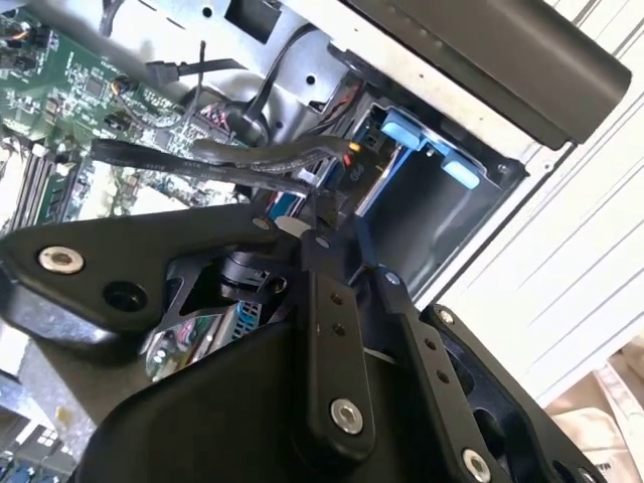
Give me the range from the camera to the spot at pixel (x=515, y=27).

Estimated at 5.3 in.

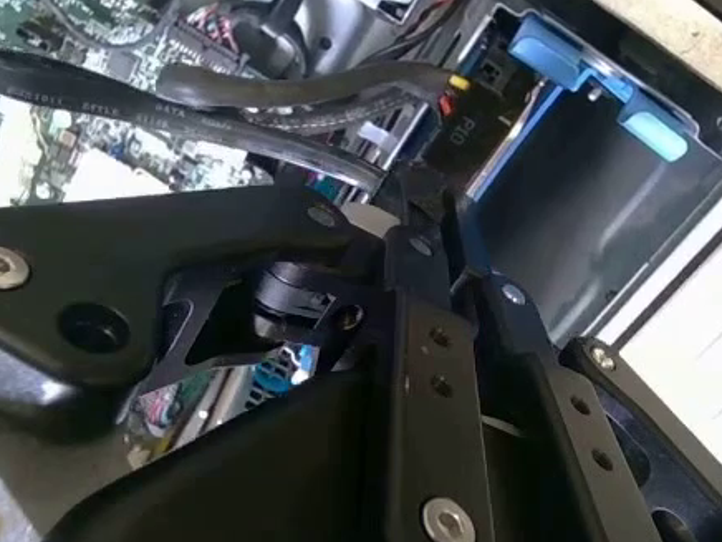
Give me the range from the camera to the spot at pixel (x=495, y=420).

Estimated at 3.7 in.

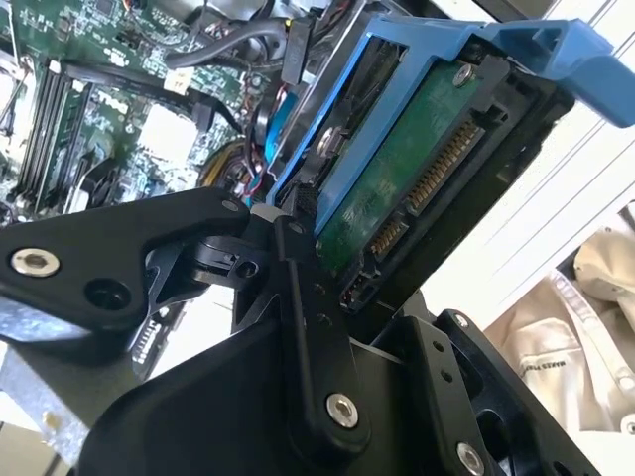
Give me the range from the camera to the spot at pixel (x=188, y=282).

Estimated at 4.0 in.

